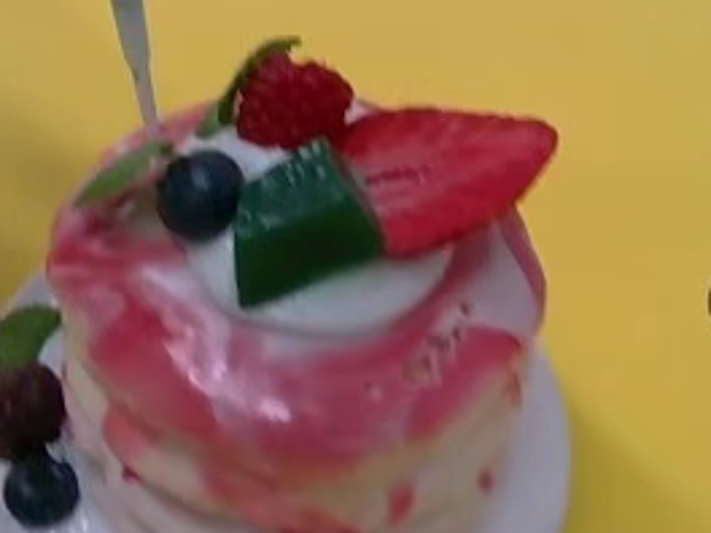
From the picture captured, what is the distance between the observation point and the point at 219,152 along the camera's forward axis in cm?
16.4

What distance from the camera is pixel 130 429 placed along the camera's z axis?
0.555ft

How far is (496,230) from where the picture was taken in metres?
0.180

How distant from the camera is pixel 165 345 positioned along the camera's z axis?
160mm

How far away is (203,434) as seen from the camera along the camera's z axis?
0.514ft

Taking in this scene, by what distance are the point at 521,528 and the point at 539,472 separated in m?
0.013

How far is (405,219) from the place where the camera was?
161mm

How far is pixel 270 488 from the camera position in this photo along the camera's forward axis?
16.3 centimetres

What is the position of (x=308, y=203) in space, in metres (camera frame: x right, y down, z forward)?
(-0.007, -0.009, 0.153)

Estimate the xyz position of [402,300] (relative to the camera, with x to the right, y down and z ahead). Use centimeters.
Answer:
(0.7, 0.5, 16.2)

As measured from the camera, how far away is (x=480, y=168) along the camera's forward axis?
164mm

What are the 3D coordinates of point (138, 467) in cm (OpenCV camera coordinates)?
(-3.6, 3.3, 17.2)

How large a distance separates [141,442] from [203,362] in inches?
0.81

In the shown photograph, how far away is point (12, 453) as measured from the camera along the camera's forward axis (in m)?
0.200
